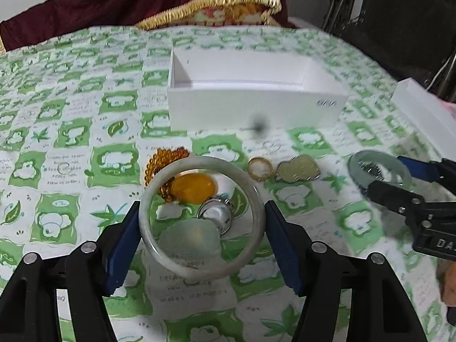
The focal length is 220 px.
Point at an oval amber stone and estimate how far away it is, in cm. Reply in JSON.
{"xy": [193, 188], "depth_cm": 15.0}
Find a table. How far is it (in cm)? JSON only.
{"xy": [28, 121], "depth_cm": 20.6}
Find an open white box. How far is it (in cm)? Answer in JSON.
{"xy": [256, 107], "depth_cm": 19.1}
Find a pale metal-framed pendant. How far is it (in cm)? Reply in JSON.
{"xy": [297, 168], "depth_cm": 17.6}
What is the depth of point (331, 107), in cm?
19.8
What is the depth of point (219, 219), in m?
0.14
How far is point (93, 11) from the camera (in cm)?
34.5
